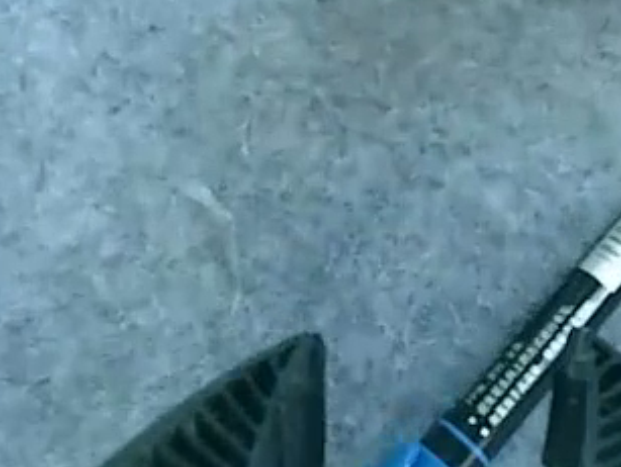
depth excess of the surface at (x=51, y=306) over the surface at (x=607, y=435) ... 87 mm
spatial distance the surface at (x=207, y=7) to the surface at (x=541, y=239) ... 102 mm
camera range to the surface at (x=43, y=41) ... 230 mm
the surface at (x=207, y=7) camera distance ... 223 mm
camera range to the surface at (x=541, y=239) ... 175 mm
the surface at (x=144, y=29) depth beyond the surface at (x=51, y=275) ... 29 mm
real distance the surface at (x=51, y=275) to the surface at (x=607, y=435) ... 126 mm
